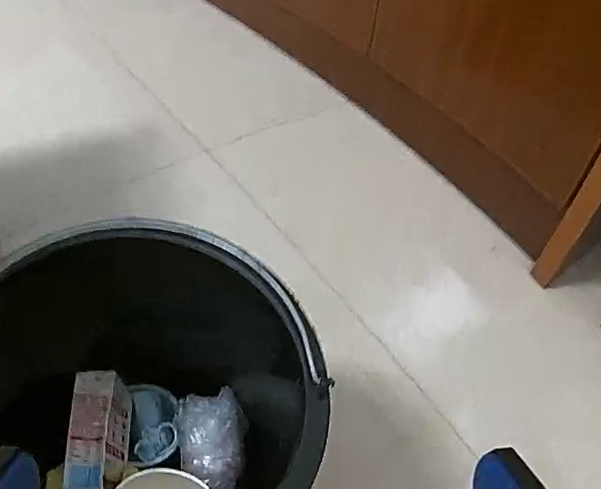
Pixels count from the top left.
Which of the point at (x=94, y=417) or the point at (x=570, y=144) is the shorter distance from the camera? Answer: The point at (x=94, y=417)
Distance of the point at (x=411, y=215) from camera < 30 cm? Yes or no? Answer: No
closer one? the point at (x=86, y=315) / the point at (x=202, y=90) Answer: The point at (x=86, y=315)
